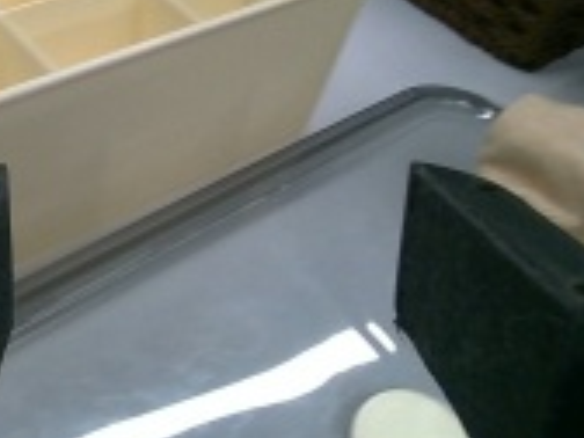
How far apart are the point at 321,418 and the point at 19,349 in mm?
87

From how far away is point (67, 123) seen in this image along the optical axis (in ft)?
0.611

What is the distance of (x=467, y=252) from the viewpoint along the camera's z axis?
0.093 metres

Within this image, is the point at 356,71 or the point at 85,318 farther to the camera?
the point at 356,71

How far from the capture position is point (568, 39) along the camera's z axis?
36.5 centimetres

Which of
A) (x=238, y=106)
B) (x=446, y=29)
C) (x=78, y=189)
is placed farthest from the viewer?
(x=446, y=29)

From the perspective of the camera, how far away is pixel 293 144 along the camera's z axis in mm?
288

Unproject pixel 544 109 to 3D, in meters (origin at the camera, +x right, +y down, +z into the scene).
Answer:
(0.076, -0.034, 0.253)

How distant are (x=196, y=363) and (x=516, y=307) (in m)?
0.147

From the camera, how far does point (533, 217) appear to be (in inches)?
3.71

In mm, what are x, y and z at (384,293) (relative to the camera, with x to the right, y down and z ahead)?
(28, 24, 256)

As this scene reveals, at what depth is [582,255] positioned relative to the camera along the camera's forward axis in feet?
0.282

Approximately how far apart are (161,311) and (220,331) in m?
0.019

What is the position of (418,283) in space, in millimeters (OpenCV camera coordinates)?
(16, 8, 105)

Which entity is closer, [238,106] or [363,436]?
[363,436]

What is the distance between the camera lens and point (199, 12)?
293mm

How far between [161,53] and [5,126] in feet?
0.153

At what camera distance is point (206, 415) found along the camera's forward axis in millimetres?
210

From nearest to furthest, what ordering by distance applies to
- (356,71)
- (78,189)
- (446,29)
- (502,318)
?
1. (502,318)
2. (78,189)
3. (356,71)
4. (446,29)

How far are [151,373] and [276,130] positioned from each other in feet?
0.337

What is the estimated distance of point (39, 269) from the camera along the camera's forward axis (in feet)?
0.731

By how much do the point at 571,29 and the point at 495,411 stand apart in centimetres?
30.7

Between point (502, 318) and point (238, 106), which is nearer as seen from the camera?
point (502, 318)
